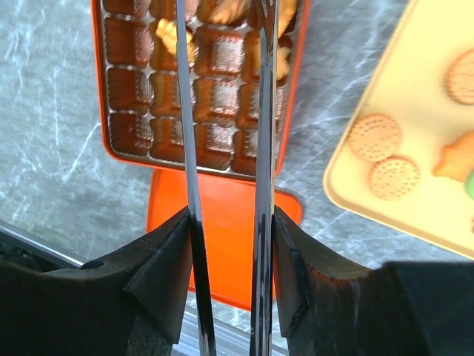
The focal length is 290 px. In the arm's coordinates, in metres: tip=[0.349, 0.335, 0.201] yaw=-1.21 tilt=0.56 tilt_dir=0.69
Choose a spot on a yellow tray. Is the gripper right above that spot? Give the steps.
Yellow tray: at (405, 90)
Where the gripper would land: (272, 137)
Offset right in the image ≈ 0.126 m
Offset up in the image ≈ 0.051 m
Image right, in the arm's axes = (cos(yaw), sin(yaw)) = (cos(-1.21), sin(-1.21)) = (0.353, -0.936)
Image up, in the arm's axes = (-sin(yaw), cos(yaw)) = (0.936, 0.353)
Move = offset right × image right + offset up × image up = 0.126 × (0.353, -0.936) + 0.051 × (0.936, 0.353) = (0.092, -0.100) m
Target = tip + move = (0.349, 0.335) + (0.092, -0.100) = (0.441, 0.235) m
Length of the move = √(0.092² + (-0.100)²) = 0.136 m
Lined up (within 0.02 m)? 0.136 ≥ 0.02, so no
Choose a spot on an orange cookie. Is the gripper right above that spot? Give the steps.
Orange cookie: at (375, 133)
Where the gripper would land: (272, 137)
Offset right in the image ≈ 0.103 m
Offset up in the image ≈ 0.010 m
Image right, in the arm's axes = (cos(yaw), sin(yaw)) = (cos(-1.21), sin(-1.21)) = (0.353, -0.936)
Image up, in the arm's axes = (-sin(yaw), cos(yaw)) = (0.936, 0.353)
Move = offset right × image right + offset up × image up = 0.103 × (0.353, -0.936) + 0.010 × (0.936, 0.353) = (0.046, -0.093) m
Target = tip + move = (0.349, 0.335) + (0.046, -0.093) = (0.395, 0.242) m
Length of the move = √(0.046² + (-0.093)²) = 0.104 m
Lined up (within 0.02 m)? 0.104 ≥ 0.02, so no
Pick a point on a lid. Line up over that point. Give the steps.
Lid: at (227, 199)
Where the gripper would land: (272, 137)
Offset right in the image ≈ -0.051 m
Offset up in the image ≈ -0.079 m
Image right, in the arm's axes = (cos(yaw), sin(yaw)) = (cos(-1.21), sin(-1.21)) = (0.353, -0.936)
Image up, in the arm's axes = (-sin(yaw), cos(yaw)) = (0.936, 0.353)
Move = offset right × image right + offset up × image up = -0.051 × (0.353, -0.936) + (-0.079) × (0.936, 0.353) = (-0.092, 0.020) m
Target = tip + move = (0.349, 0.335) + (-0.092, 0.020) = (0.257, 0.355) m
Length of the move = √((-0.092)² + 0.020²) = 0.094 m
Lined up already (within 0.02 m)? 0.094 ≥ 0.02, so no
